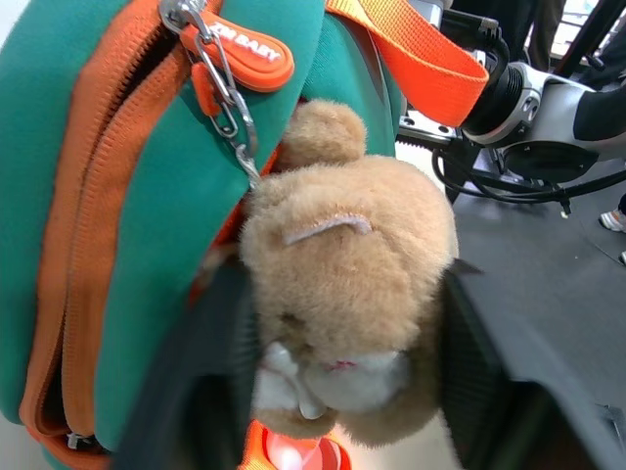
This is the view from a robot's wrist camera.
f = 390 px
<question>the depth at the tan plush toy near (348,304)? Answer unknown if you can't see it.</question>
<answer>7.4 cm</answer>
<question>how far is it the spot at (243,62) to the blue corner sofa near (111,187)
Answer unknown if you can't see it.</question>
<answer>unknown</answer>
